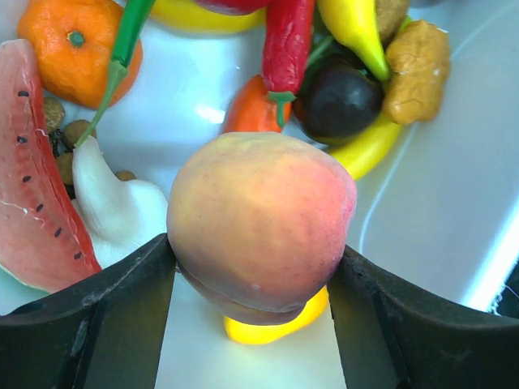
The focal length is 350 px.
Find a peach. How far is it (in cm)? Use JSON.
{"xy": [262, 215], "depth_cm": 10.5}
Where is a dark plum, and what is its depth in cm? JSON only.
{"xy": [339, 97], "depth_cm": 23.2}
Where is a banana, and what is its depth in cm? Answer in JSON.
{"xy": [355, 28], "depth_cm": 21.9}
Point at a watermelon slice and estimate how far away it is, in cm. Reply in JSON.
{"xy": [15, 170], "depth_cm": 19.5}
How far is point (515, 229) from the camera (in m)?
0.173
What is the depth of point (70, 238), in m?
0.196
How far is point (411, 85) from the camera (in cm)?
22.7
